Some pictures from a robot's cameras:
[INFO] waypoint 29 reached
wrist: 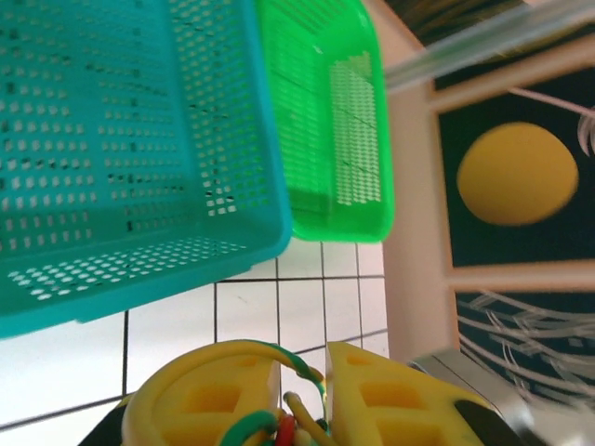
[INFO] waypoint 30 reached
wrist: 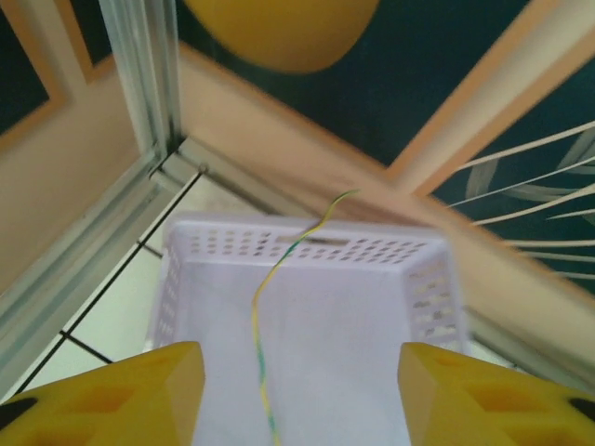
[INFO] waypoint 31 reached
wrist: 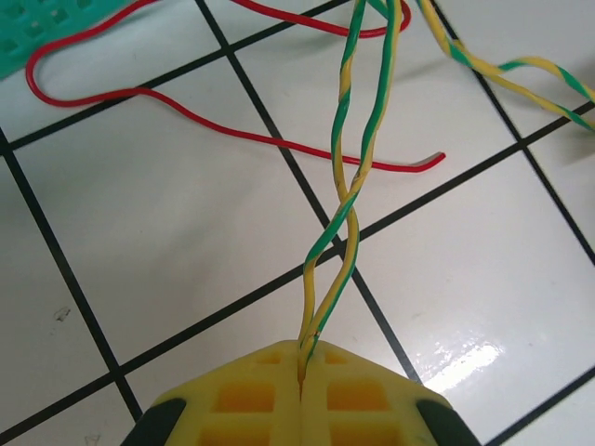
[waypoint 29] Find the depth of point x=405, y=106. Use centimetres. It's about 77.7 centimeters away.
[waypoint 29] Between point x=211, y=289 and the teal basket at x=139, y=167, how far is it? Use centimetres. The distance is about 15.0 centimeters.
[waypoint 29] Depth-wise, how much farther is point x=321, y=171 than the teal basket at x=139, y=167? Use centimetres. 22.6 centimeters, approximately.
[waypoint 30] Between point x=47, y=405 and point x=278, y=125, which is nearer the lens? Point x=47, y=405 is closest.
